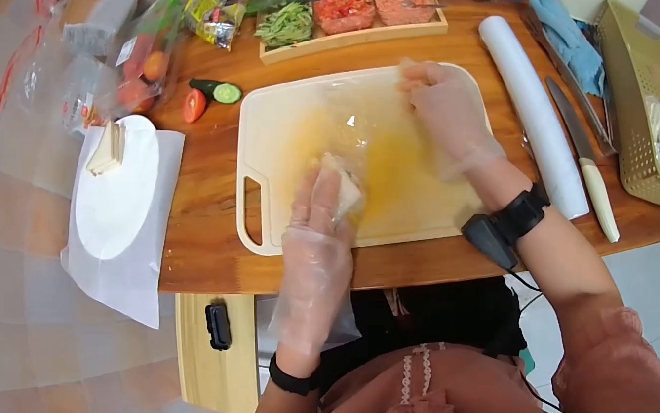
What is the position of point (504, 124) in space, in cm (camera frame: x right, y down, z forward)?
(22.3, -10.8, 33.7)

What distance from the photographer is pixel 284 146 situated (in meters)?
0.38

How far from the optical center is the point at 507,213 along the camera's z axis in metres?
0.27

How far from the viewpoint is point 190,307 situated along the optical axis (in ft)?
2.24

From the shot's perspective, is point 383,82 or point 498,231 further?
point 383,82

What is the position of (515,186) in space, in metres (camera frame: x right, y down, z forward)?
(0.181, -0.021, 0.259)

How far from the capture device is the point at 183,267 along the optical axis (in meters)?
0.39

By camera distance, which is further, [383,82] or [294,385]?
[383,82]

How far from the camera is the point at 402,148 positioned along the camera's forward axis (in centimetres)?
35.2

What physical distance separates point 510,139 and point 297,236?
28.6cm

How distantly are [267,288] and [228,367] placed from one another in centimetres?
42.6

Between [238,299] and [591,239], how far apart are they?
695 millimetres

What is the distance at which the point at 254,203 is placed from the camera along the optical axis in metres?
0.38

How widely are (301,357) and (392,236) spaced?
16.6 cm

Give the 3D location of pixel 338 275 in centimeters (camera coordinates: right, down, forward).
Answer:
(0.8, 6.6, 28.9)

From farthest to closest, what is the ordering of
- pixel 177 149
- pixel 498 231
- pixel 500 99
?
1. pixel 177 149
2. pixel 500 99
3. pixel 498 231

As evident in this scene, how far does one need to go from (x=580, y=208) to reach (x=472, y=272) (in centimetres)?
15.5

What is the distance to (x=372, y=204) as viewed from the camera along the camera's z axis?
0.35m

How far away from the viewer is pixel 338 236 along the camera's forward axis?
0.998 ft

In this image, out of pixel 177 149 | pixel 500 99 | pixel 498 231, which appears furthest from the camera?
pixel 177 149

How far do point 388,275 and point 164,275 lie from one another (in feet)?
1.04

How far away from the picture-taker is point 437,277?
324 mm
